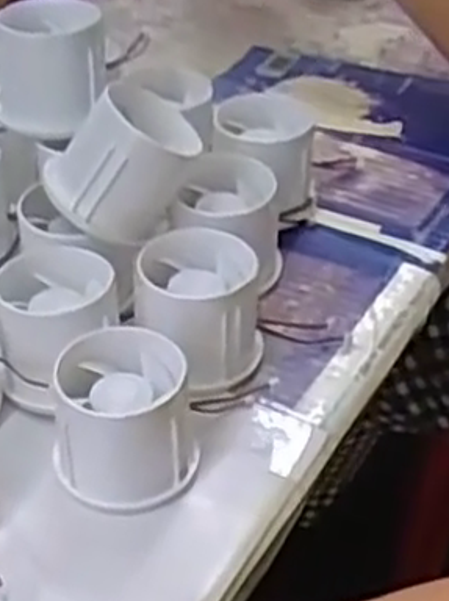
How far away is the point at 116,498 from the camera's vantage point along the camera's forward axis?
15.91 inches

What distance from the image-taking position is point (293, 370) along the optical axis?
0.469 m

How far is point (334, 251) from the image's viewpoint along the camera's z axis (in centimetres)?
53.4

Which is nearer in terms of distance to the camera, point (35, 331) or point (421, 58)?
point (35, 331)

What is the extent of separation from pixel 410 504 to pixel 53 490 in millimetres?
578

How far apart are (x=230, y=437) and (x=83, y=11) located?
0.222 m

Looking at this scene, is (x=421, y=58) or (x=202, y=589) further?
(x=421, y=58)

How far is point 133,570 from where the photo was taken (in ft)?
1.250

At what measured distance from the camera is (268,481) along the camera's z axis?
1.374 feet

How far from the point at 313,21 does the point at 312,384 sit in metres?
0.374

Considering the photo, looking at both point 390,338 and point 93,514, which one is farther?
point 390,338

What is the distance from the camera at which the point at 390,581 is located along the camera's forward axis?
3.121 ft

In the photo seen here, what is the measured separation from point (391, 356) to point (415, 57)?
28.1cm

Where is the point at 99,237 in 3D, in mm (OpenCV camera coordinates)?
(-55, -27, 459)

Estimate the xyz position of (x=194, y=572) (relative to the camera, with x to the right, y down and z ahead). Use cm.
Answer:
(-1.1, 10.1, 38.6)

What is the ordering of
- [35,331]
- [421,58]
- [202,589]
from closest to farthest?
[202,589], [35,331], [421,58]

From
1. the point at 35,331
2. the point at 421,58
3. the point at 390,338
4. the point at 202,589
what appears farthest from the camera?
the point at 421,58

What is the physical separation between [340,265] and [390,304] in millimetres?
35

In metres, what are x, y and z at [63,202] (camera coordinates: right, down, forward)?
(-0.070, -0.042, 0.456)

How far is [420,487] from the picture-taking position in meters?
0.921

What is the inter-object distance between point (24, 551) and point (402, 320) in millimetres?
208

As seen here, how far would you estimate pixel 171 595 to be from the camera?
1.241ft

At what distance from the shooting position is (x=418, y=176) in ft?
1.945
